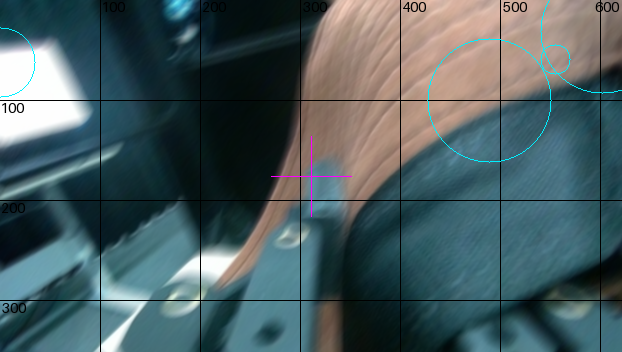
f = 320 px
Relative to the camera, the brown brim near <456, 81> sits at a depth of 0.08 metres.
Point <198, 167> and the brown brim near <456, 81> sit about 1.45 metres from each other.
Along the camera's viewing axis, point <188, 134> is 1.34 metres out.
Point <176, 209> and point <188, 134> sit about 1.39 metres from each other.
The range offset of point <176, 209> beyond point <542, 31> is 2.46 metres.
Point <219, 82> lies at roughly 1.32 metres from the camera.
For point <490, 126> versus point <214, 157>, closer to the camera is point <490, 126>.
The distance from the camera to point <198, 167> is 1.42 metres.
